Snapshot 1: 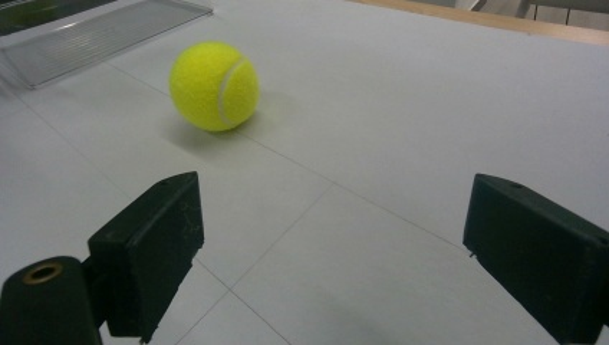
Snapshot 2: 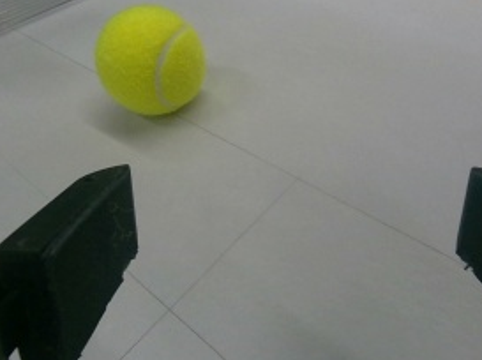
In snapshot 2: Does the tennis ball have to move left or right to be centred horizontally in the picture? Right
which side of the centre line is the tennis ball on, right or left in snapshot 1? Left
